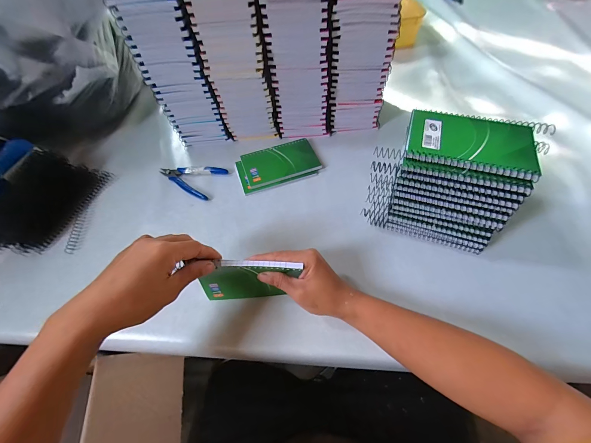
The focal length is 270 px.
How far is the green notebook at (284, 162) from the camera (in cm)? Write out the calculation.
Edges: (238, 176), (315, 153)
True size across the view ≈ 14.4 cm
Apparent size = √((315 - 238)² + (176 - 153)²) = 80 px
Distance from the camera = focal length · true size / apparent size = 270 · 14.4 / 80 = 48.6 cm
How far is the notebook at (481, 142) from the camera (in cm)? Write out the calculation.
Edges: (407, 130), (537, 155)
True size across the view ≈ 14.9 cm
Apparent size = √((537 - 407)² + (155 - 130)²) = 132 px
Distance from the camera = focal length · true size / apparent size = 270 · 14.9 / 132 = 30.5 cm
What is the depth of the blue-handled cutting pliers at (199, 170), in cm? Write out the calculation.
Edges: (161, 173), (229, 172)
True size across the view ≈ 12.2 cm
Apparent size = √((229 - 161)² + (173 - 172)²) = 68 px
Distance from the camera = focal length · true size / apparent size = 270 · 12.2 / 68 = 48.4 cm
